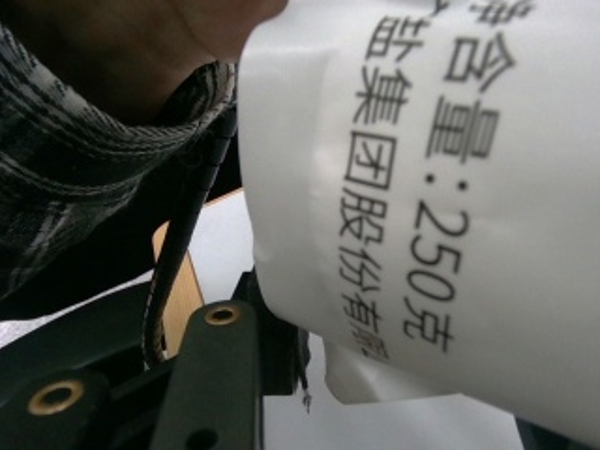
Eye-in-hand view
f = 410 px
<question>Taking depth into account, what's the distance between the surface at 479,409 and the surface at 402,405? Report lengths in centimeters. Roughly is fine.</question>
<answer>Around 3cm</answer>
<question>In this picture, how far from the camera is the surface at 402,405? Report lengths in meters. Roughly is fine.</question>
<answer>Around 0.19m</answer>
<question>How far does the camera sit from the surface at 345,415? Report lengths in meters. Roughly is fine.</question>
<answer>Around 0.19m</answer>
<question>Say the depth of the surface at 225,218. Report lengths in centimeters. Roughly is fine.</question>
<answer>Around 38cm</answer>
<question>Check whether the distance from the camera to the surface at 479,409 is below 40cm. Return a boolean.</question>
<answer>True</answer>
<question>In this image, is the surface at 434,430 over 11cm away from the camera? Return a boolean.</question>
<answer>True</answer>
